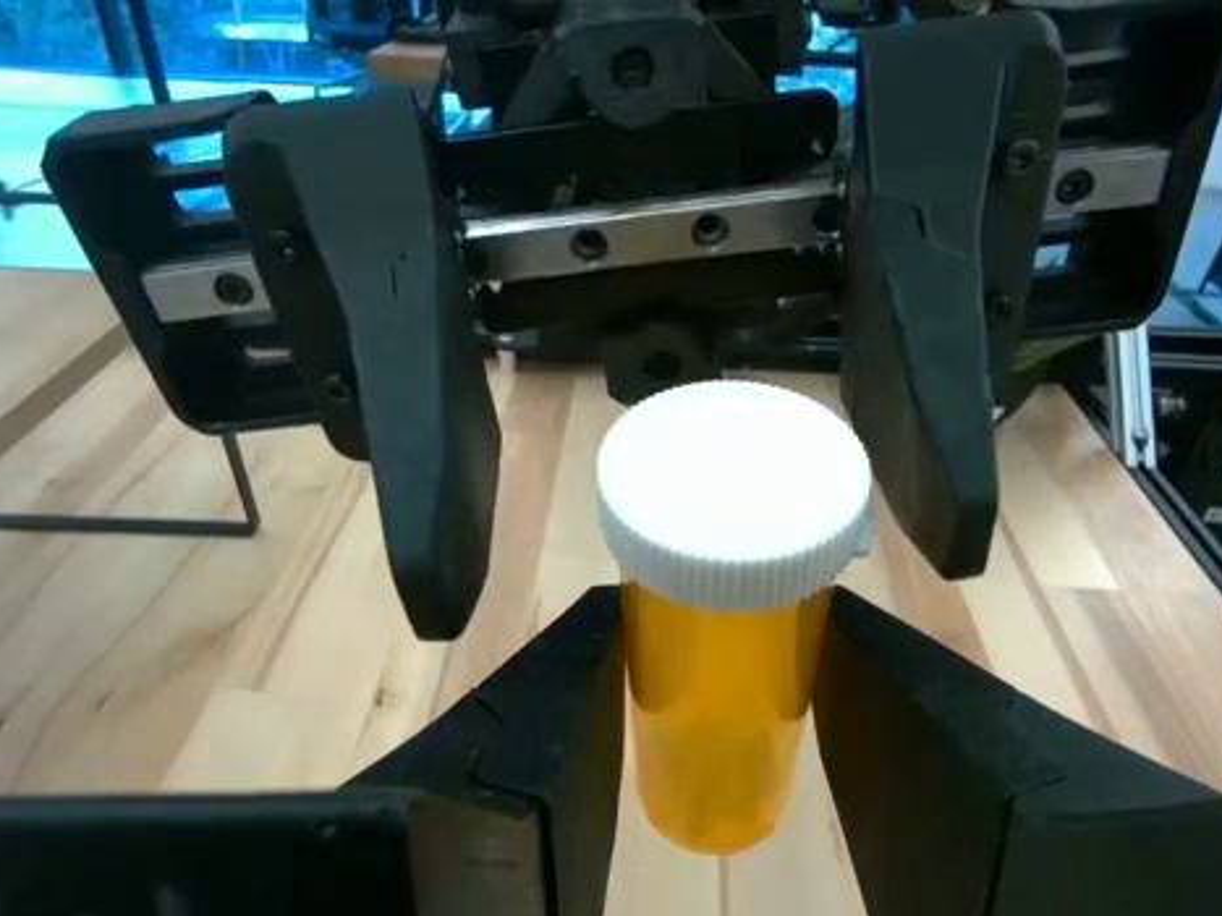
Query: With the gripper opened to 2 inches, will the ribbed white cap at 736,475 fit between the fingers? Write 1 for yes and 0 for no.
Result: 1
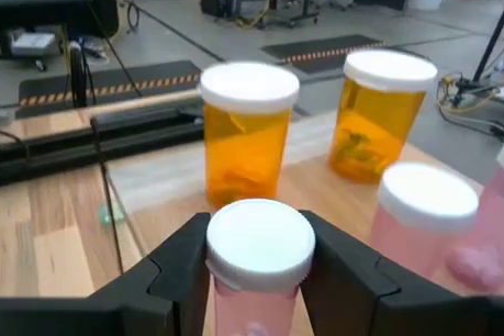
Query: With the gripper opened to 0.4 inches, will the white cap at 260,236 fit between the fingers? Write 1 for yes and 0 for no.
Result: 0
